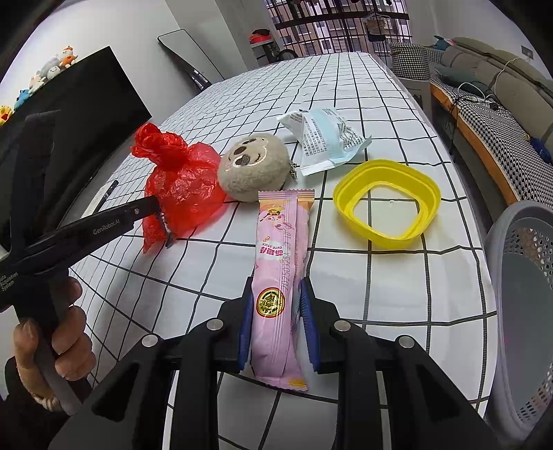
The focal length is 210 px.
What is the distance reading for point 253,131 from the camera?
28.9cm

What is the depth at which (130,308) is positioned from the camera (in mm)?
165

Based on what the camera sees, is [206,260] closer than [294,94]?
Yes

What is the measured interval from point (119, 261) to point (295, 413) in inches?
10.13

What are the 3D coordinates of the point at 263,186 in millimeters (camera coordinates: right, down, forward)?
(-11, -40, 166)

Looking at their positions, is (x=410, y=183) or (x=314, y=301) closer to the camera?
(x=314, y=301)

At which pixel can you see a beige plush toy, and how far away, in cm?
(256, 166), 16.1 cm

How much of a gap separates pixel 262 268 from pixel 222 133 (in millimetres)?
303

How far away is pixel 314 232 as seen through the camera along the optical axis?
0.151m

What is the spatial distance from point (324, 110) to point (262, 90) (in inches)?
13.84

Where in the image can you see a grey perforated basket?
[525,298]

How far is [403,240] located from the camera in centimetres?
11.2

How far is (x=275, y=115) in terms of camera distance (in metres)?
0.300

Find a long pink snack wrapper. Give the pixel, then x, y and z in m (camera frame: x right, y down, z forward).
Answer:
[281, 256], at (0.002, 0.011, 0.112)

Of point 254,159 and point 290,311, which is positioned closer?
point 290,311

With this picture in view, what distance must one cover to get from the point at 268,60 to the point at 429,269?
3.297 metres

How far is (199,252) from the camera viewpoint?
0.176 metres

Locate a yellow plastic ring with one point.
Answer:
(386, 201)

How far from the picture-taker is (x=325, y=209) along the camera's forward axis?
16.0 centimetres

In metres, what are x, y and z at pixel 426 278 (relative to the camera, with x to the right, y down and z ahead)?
(0.089, 0.025, 0.103)

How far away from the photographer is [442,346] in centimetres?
7.6
